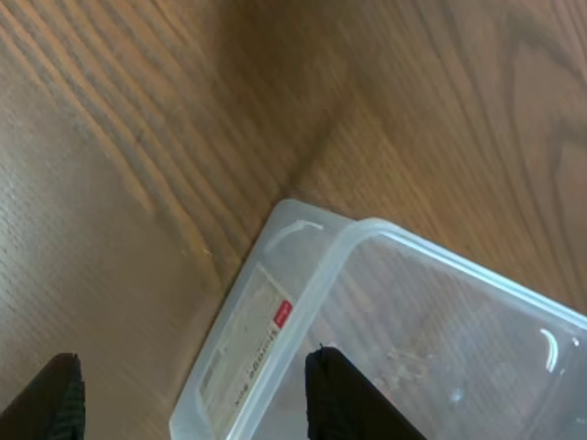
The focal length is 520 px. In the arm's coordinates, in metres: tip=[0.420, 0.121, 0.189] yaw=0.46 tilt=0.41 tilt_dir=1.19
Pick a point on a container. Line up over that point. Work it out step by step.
Container: pixel (535, 394)
Going straight down, the gripper lands at: (106, 189)
Error right in the picture ≈ 0.328 m
Error up in the picture ≈ -0.179 m
Picture right, in the arm's axes = (cos(yaw), sin(yaw)) = (cos(0.46), sin(0.46)) = (0.896, 0.444)
Picture up, in the arm's axes = (-sin(yaw), cos(yaw)) = (-0.444, 0.896)
Move = error right × picture right + error up × picture up = 0.328 × (0.896, 0.444) + (-0.179) × (-0.444, 0.896) = (0.373, -0.015) m
Goal = tip + move = (0.420, 0.121) + (0.373, -0.015) = (0.793, 0.106) m
Length of the move = √(0.373² + (-0.015)²) = 0.373 m
Already lined up (within 0.02 m)? 0.373 ≥ 0.02, so no
